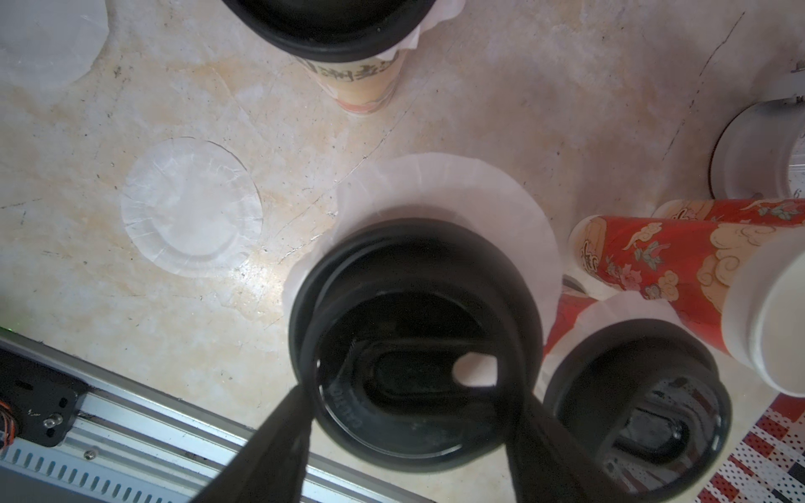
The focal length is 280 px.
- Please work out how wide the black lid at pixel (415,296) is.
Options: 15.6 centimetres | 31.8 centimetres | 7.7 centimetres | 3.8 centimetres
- 7.7 centimetres
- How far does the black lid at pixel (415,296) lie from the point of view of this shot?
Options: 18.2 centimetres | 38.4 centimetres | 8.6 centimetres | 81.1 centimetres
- 8.6 centimetres
